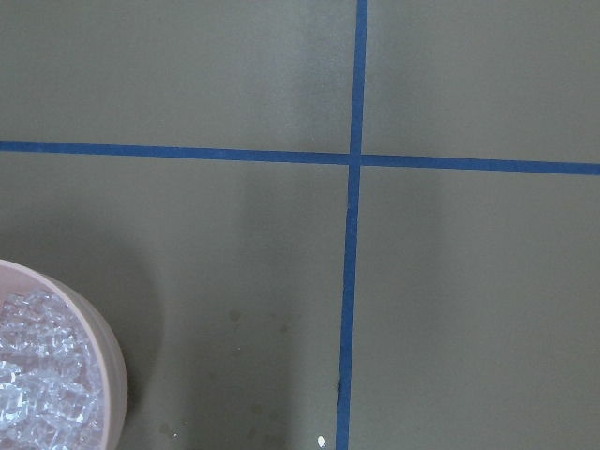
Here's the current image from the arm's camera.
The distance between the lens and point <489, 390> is thirty-five centimetres.
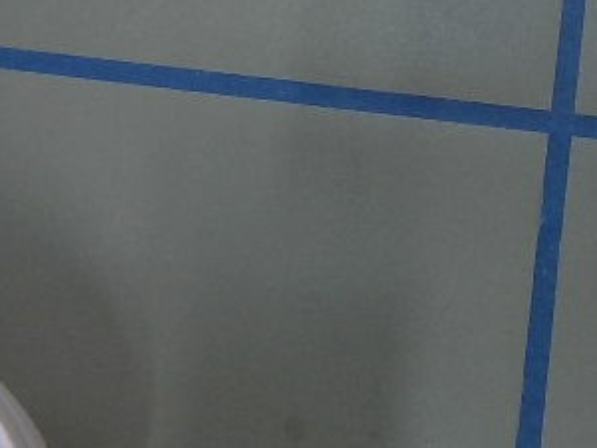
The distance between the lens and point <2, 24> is forty-three centimetres.
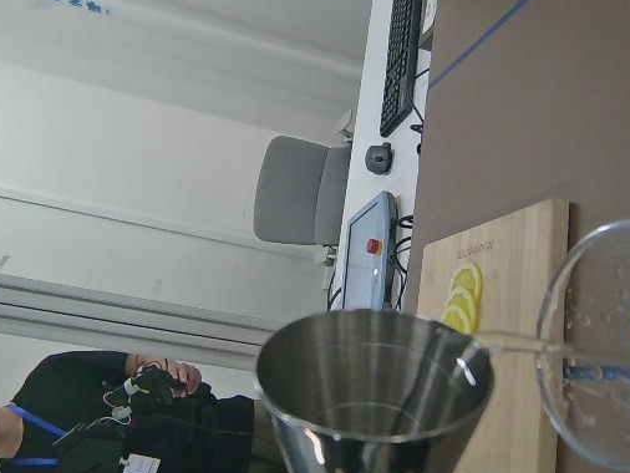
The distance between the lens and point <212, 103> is two hundred seventy-five centimetres.
